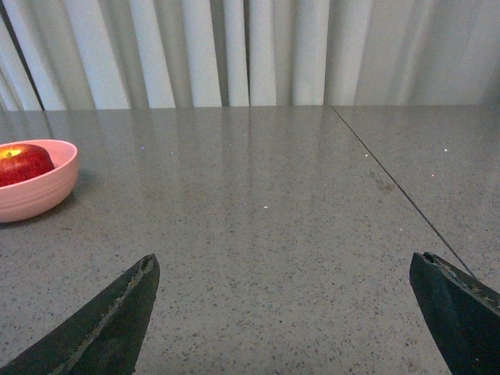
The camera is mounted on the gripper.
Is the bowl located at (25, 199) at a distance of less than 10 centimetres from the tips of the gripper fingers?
no
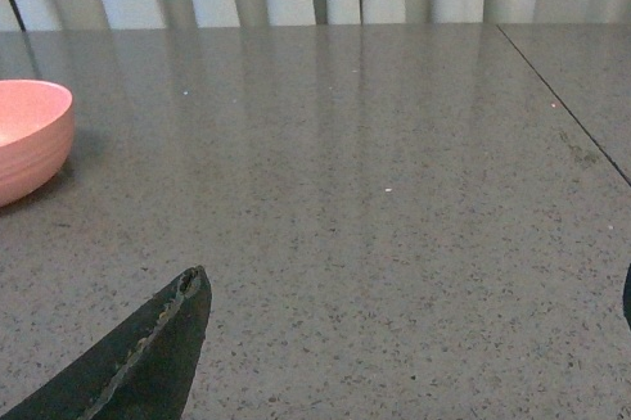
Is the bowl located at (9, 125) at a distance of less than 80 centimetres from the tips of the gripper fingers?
yes
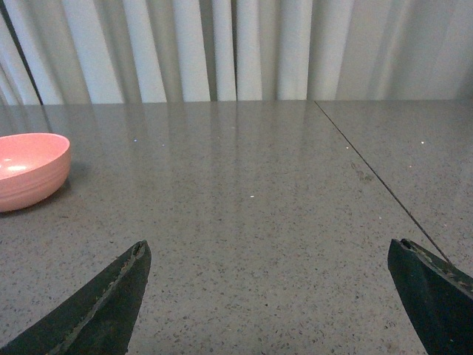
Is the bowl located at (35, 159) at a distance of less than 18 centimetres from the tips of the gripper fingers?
no
